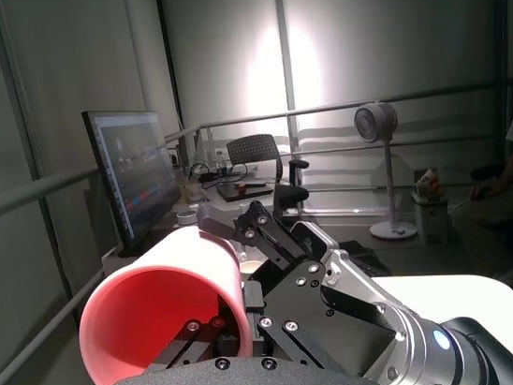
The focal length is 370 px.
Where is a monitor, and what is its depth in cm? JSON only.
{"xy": [127, 140], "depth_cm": 108.9}
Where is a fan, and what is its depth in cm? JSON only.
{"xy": [375, 119], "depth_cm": 233.6}
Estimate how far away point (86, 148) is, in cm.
155.4
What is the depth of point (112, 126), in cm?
99.7
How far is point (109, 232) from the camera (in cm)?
131.7
